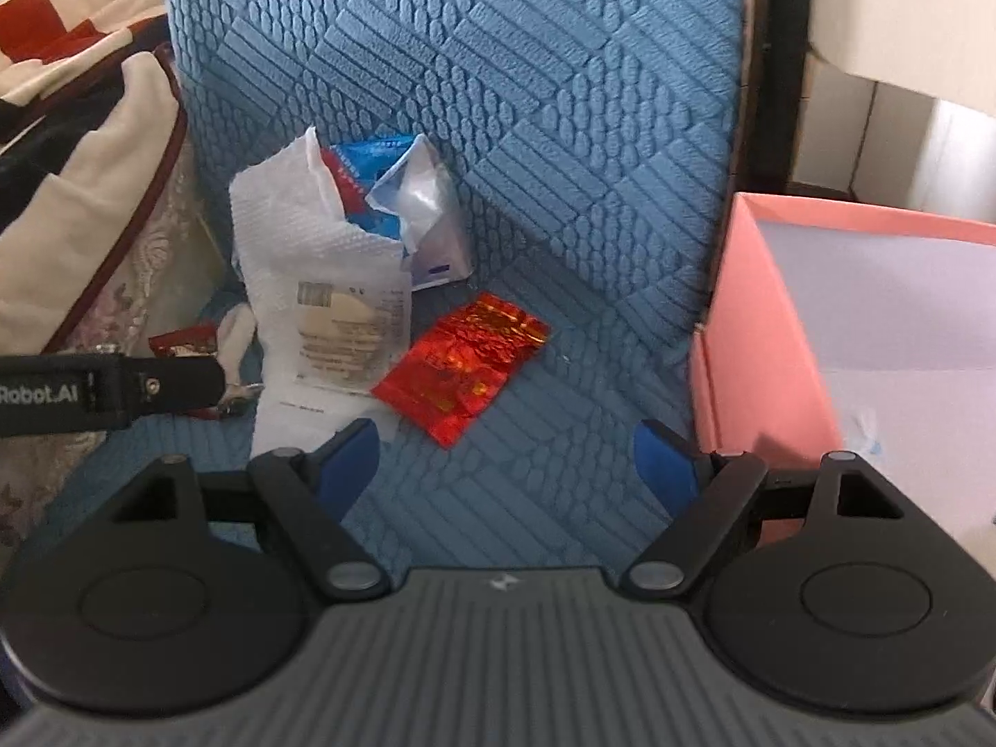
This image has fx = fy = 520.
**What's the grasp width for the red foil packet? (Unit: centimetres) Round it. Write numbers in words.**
Six centimetres.

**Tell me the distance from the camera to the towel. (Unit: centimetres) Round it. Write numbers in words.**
Twenty-nine centimetres.

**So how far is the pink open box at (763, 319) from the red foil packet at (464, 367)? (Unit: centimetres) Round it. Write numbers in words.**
Seventeen centimetres.

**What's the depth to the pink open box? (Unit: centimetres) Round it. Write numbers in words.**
Eighteen centimetres.

